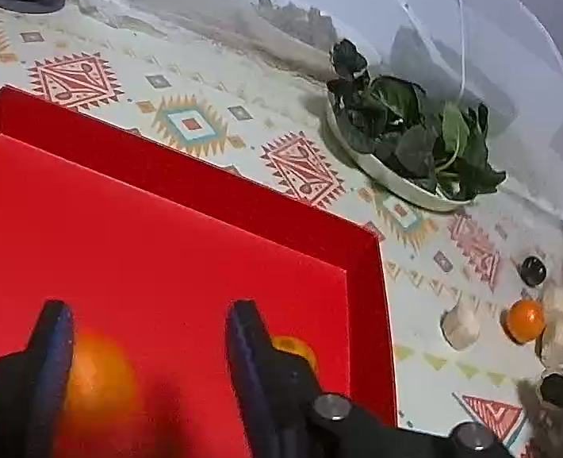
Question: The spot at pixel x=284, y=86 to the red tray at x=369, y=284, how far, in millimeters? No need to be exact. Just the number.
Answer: 264

